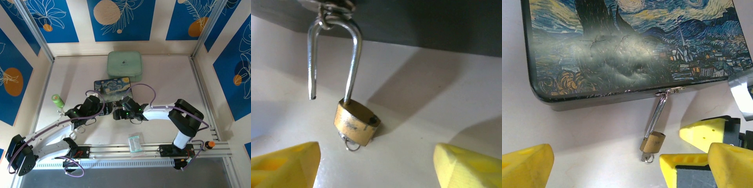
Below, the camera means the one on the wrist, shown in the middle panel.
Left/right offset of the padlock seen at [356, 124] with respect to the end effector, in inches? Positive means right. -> -0.5
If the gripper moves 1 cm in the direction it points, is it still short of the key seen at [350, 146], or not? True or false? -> true
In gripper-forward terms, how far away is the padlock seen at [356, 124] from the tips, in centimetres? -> 1.0
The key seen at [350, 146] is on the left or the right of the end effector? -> left
